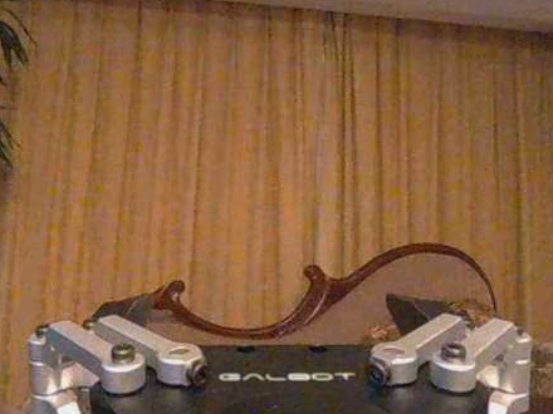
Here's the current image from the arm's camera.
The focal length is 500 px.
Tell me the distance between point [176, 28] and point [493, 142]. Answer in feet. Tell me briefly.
Taking depth into account, point [176, 28] and point [493, 142] are 6.2 ft apart.
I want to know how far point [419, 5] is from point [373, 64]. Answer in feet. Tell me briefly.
The segment joining point [419, 5] and point [373, 64] has a length of 1.3 ft.
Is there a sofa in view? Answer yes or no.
Yes
